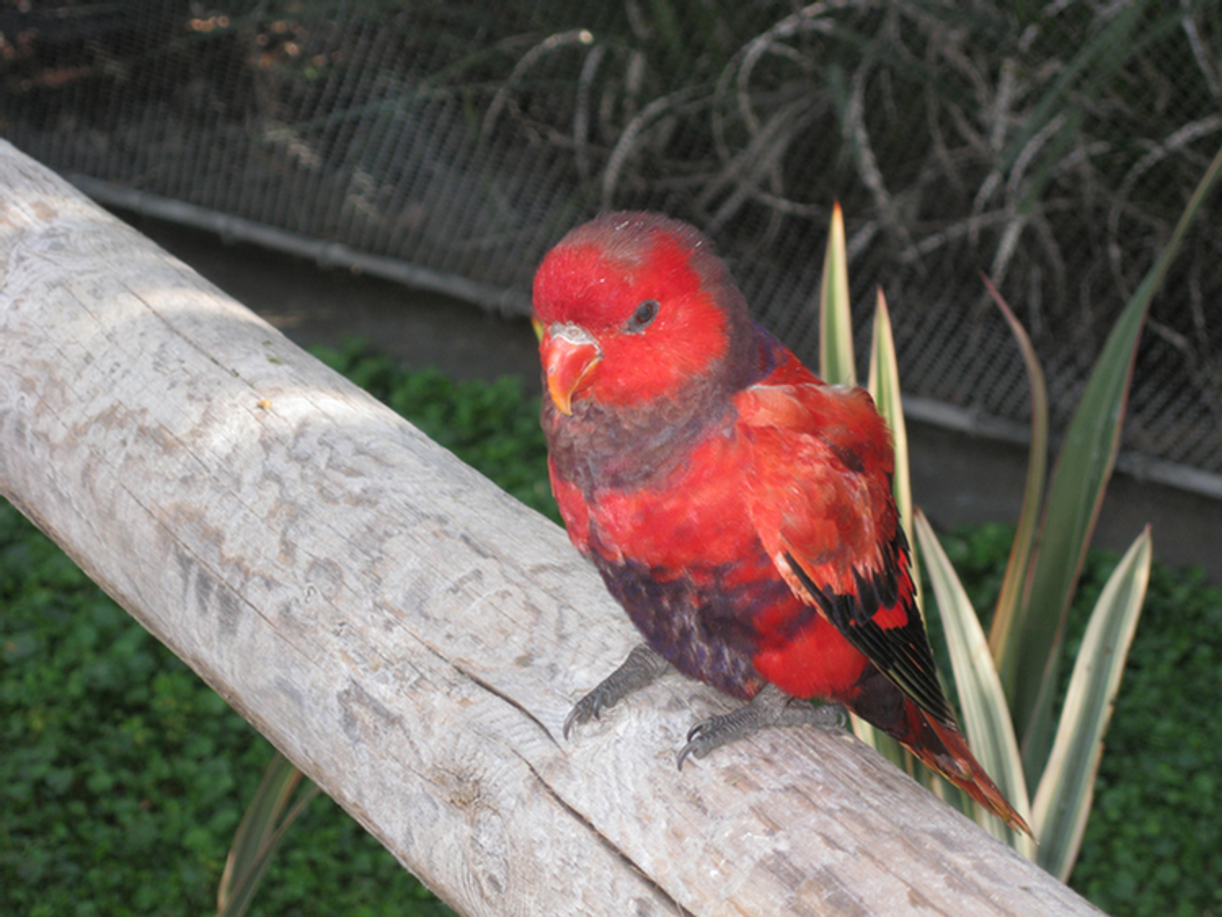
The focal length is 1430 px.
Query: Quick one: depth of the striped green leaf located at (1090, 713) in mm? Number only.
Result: 507
